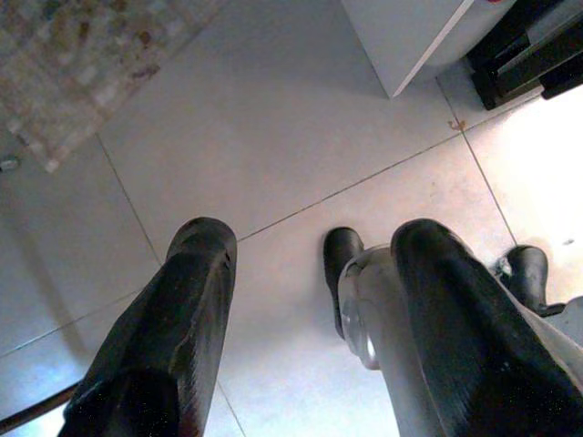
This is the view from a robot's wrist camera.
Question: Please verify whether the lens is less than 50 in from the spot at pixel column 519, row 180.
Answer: Yes

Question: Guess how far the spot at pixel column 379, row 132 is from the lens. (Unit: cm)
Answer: 61.1 cm

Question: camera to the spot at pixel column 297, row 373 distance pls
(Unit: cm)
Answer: 63.4 cm

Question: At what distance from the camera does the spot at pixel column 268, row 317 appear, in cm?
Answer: 63.2 cm

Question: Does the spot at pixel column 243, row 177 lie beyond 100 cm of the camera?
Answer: No

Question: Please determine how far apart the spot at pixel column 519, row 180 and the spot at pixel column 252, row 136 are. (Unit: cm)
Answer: 44.8 cm

